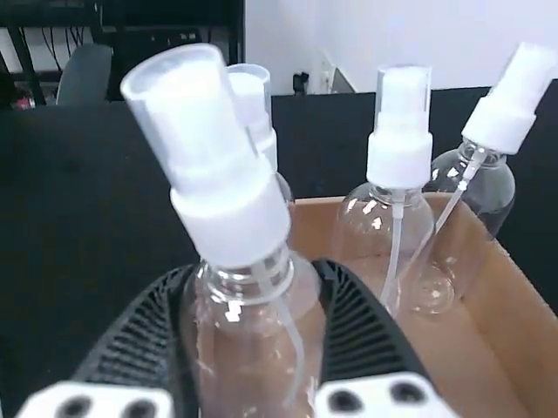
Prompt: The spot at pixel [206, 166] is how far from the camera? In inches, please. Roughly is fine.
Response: About 3 inches

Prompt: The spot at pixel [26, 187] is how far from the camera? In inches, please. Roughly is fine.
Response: About 12 inches

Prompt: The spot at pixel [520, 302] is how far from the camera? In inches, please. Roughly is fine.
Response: About 8 inches

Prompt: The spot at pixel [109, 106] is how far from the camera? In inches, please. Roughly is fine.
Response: About 15 inches

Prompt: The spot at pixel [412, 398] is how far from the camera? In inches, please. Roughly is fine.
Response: About 3 inches

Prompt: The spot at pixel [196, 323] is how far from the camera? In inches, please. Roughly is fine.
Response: About 4 inches

